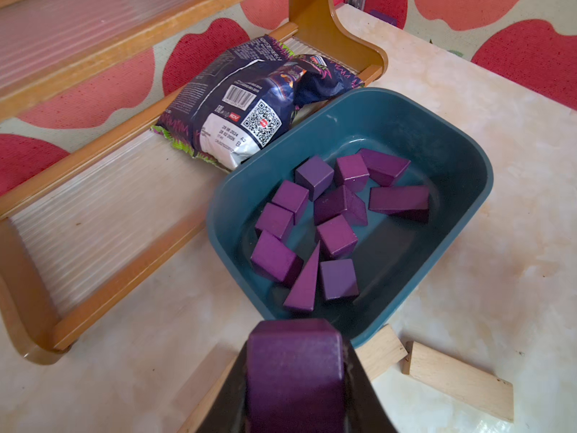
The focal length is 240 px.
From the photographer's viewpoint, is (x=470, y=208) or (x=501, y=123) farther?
(x=501, y=123)

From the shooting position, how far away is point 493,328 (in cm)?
21.8

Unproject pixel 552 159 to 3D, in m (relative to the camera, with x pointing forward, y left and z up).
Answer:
(0.298, -0.330, 0.066)

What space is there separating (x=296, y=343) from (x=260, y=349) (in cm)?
1.1

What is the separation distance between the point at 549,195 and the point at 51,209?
57.4 centimetres

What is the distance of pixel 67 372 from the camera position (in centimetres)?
21.1

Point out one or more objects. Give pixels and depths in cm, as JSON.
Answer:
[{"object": "purple brick", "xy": [294, 379], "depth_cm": 7.0}]

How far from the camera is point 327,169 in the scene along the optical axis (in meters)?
0.257

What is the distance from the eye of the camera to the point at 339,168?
0.259 m

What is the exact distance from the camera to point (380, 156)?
283mm

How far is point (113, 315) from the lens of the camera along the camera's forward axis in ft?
0.757

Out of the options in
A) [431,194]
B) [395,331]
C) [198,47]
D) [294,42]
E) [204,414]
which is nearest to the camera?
[204,414]

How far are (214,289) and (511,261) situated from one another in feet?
0.980

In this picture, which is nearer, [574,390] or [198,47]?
[574,390]

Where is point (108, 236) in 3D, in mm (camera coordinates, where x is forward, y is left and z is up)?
(265, 196, -20)

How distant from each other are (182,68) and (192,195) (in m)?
0.228

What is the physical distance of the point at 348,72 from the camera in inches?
11.74

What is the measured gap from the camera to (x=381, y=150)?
0.299 meters
